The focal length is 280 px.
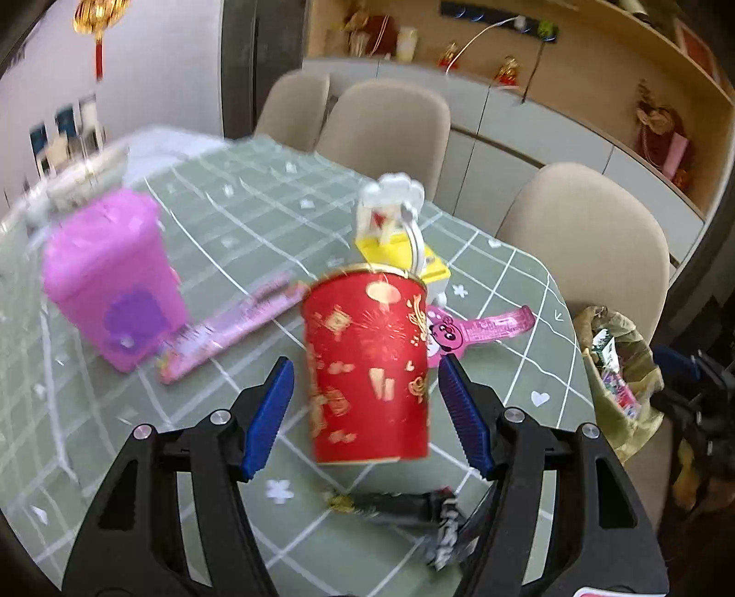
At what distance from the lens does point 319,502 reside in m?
0.110

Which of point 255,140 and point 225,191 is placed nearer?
point 225,191

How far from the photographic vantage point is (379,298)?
0.117m

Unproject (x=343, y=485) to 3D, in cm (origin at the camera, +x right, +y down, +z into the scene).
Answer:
(-1.1, 9.7, 11.8)

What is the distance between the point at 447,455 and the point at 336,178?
331 mm

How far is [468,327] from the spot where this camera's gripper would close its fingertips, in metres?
0.083

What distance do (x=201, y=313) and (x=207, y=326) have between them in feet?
0.102

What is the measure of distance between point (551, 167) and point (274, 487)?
422 millimetres

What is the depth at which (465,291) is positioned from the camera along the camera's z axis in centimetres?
22.6

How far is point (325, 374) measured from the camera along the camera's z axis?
0.110m

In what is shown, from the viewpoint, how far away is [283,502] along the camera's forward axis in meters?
0.107

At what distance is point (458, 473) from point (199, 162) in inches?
20.12

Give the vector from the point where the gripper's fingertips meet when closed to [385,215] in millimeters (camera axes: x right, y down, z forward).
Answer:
(15, -91, 67)

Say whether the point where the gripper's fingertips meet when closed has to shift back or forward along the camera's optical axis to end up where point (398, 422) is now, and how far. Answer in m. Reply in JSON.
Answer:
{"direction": "back", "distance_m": 0.034}

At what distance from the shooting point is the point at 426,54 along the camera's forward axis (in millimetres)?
849

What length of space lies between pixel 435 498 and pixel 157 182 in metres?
0.485

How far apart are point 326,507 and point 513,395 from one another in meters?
0.136

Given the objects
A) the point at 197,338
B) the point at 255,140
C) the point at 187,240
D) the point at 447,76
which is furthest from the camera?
the point at 447,76

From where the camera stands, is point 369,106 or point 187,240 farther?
point 369,106

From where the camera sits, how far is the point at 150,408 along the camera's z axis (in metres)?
0.123

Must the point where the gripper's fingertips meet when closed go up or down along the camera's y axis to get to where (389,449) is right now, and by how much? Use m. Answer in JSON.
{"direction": "down", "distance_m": 0.022}

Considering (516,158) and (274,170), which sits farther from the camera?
(516,158)

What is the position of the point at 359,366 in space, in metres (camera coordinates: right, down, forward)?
(-0.002, 0.028, 0.105)

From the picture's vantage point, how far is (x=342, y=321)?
0.374 feet

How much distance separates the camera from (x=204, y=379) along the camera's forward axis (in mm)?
145

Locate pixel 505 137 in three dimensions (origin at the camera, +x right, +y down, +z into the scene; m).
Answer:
(0.427, -0.472, 0.688)

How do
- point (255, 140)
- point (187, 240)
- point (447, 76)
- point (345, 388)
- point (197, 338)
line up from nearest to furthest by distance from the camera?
point (345, 388)
point (197, 338)
point (187, 240)
point (255, 140)
point (447, 76)
